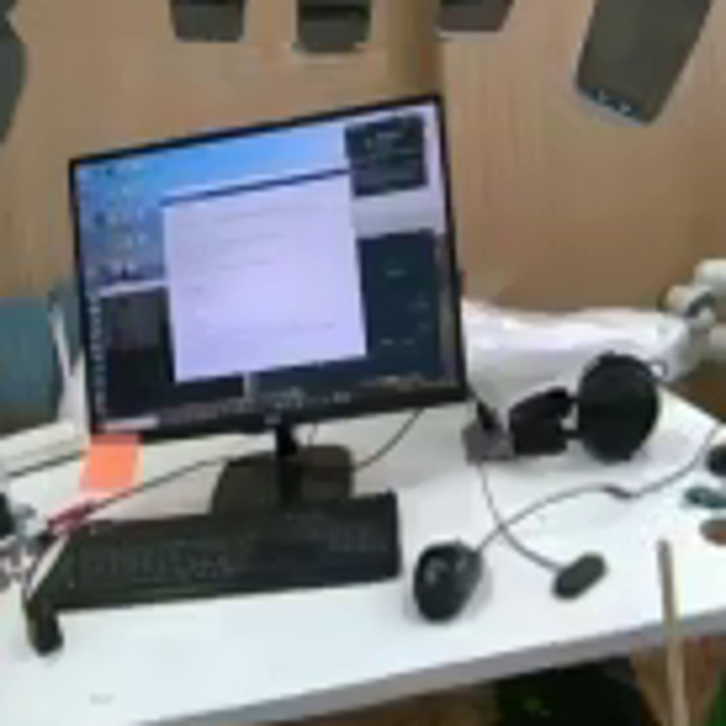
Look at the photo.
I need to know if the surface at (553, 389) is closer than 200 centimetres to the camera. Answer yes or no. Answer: yes
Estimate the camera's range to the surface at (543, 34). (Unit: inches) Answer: 101.1
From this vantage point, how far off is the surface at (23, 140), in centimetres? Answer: 260.6
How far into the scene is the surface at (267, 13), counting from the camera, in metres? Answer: 2.643
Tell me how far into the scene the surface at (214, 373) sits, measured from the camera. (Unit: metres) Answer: 1.029
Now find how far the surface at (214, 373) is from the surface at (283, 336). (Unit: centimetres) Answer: 10.7
